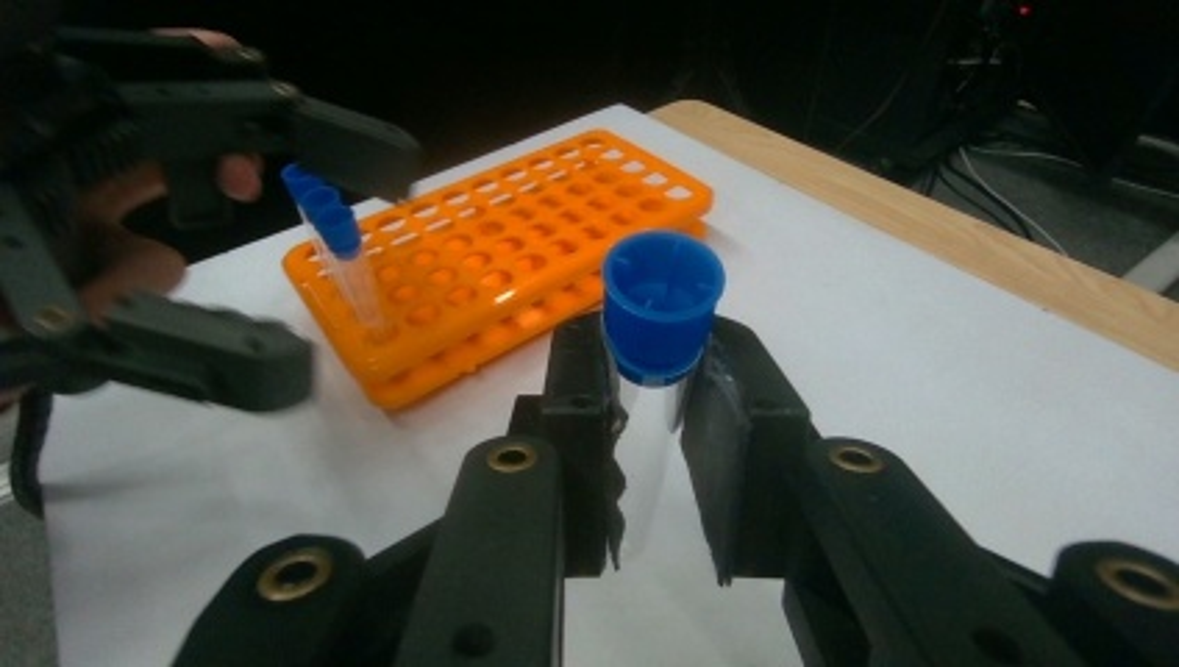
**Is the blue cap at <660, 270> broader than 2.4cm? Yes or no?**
no

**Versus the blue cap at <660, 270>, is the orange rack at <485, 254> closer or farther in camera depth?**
farther

